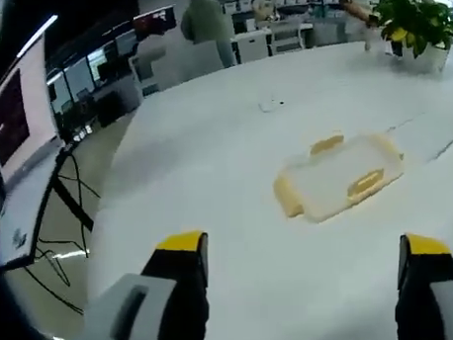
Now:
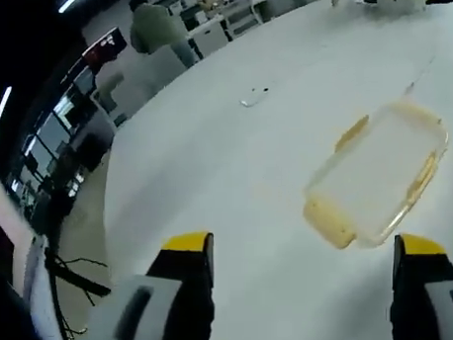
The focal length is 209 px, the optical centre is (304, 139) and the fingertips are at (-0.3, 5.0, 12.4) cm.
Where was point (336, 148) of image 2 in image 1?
[312, 151]
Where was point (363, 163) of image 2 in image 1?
[328, 167]
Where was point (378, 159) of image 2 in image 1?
[340, 168]
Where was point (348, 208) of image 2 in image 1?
[305, 192]
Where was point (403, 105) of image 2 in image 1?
[378, 137]
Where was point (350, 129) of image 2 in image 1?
[325, 141]
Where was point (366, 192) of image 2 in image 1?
[322, 186]
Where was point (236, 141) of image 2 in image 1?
[246, 132]
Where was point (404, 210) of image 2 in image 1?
[345, 205]
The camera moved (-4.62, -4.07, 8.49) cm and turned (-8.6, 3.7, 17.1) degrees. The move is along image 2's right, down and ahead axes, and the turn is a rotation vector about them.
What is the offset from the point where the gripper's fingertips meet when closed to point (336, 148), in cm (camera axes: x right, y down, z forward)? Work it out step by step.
In image 1: (312, 151)
Lens distortion: small
Corrected for the turn = (312, 151) rotated by (8.6, -3.7, -17.1) degrees = (297, 119)
Shift in x = 297 − 336 = -39 px
Pixels from centre = 297 − 304 = -7 px
Depth = (focal length × move right − pixels from centre × move ahead) ÷ shift = (209 × (-4.62) − (-7) × 8.49) ÷ (-39) = (-965.58 − (-59.43)) ÷ (-39) = -906.15 ÷ (-39) = 23.2 cm
Right of the camera = (x − centre x) × depth ÷ focal length = (336 − 304) × 23.2 ÷ 209 = 3.6 cm
Down from the camera = (y − centre y) × depth ÷ focal length = (148 − 139) × 23.2 ÷ 209 = 1.0 cm
From the fingertips = (right, down, depth) − fingertips = (3.6, 1.0, 23.2) − (-0.3, 5.0, 12.4) = (3.9, -4.0, 10.8) cm
Between the fingers? no
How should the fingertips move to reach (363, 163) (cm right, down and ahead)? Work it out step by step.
In image 1: (328, 167)
Lens distortion: small
Corrected for the turn = (328, 167) rotated by (8.6, -3.7, -17.1) degrees = (317, 130)
Shift in x = 317 − 363 = -46 px
Pixels from centre = 317 − 304 = 13 px
Depth = (focal length × move right − pixels from centre × move ahead) ÷ shift = (209 × (-4.62) − 13 × 8.49) ÷ (-46) = (-965.58 − 110.37) ÷ (-46) = -1075.95 ÷ (-46) = 23.4 cm
Right of the camera ≈ 6.8 cm
Down from the camera ≈ 2.9 cm
From the fingertips = (right, down, depth) − fingertips = (6.8, 2.9, 23.4) − (-0.3, 5.0, 12.4) = (7.1, -2.1, 11.0) cm
Between the fingers? no
